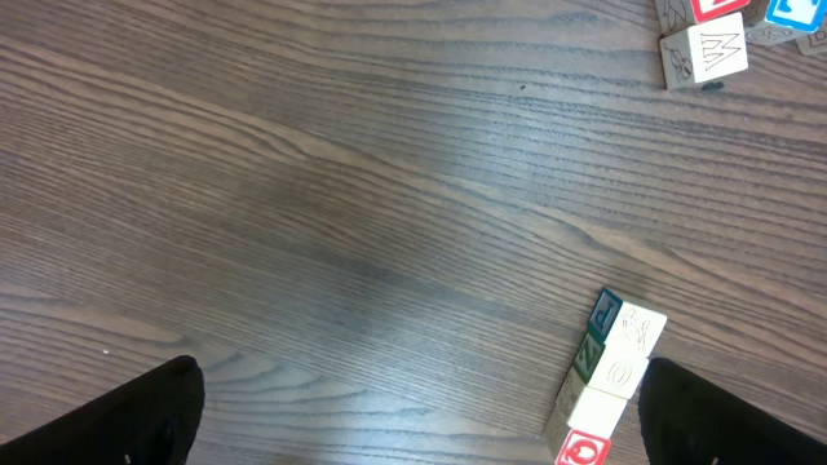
Laterally, the pale block at <704, 51> lies away from the gripper tips by 15.9 cm right.
To be aimed dead at the pale block at <704, 51>, I should move in my camera view up.
The approach depth from the fingertips to the pale block at <704, 51> is about 17.7 cm.
